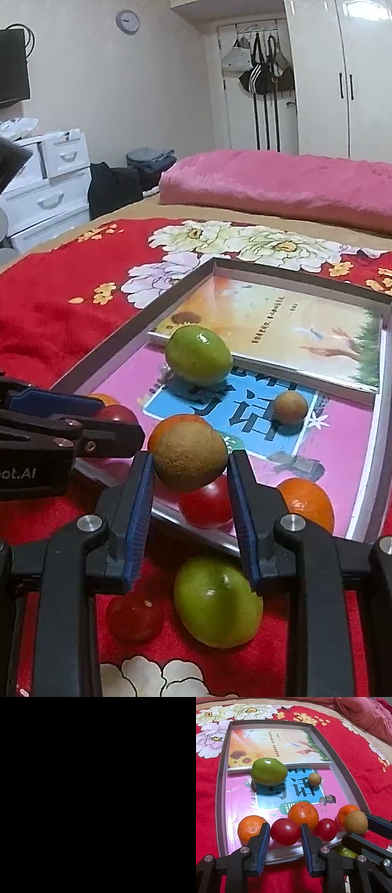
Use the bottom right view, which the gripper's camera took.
Query: Find the depth of the small brown fruit at [314, 779]. (in cm)
Result: Approx. 19.9 cm.
Query: What gripper opening do I need for the red tomato at [285, 831]? (in cm)
Result: Approx. 3.0 cm.
Query: Camera distance of the red tomato at [285, 831]? (in cm)
Result: Approx. 11.1 cm.
Query: What's the minimum gripper opening that fits around the green mango at [268, 772]? (in cm)
Result: Approx. 5.2 cm.
